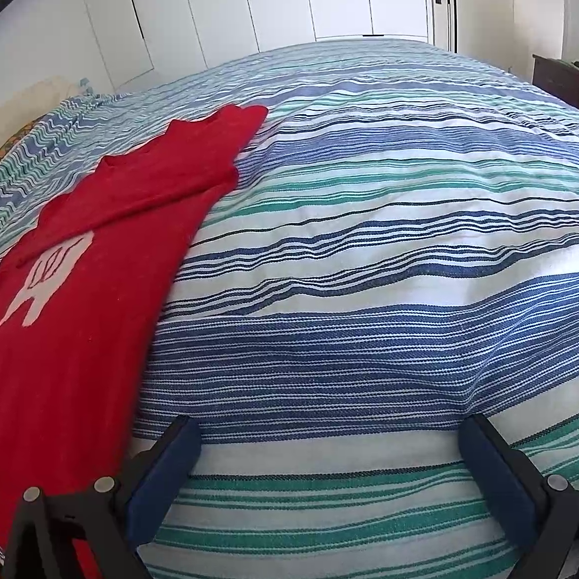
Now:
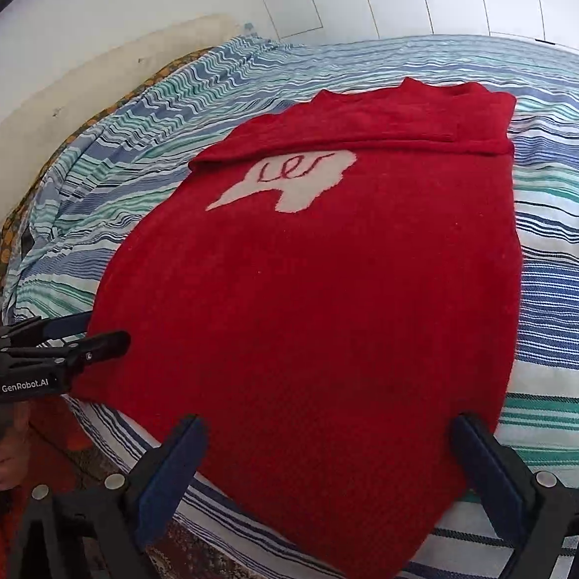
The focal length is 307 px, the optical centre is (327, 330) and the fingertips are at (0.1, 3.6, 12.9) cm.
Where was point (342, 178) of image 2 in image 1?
[71, 271]
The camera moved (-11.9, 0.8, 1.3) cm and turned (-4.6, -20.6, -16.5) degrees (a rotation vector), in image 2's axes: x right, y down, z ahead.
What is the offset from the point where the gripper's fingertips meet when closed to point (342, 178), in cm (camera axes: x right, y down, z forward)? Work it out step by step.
Match in image 1: (71, 271)
Lens distortion: too large to triangulate
Depth ≈ 21.4 cm
Right of the camera ≈ 1.2 cm
Down from the camera ≈ -11.6 cm
From the fingertips = (right, down, depth) - fingertips = (1.2, -11.6, 21.4) - (0.1, 3.6, 12.9) = (1.1, -15.2, 8.5) cm
Is that point where the fingertips would close? no
